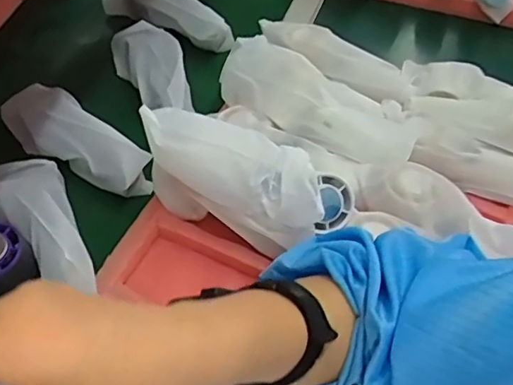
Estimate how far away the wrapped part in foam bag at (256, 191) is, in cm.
46.5
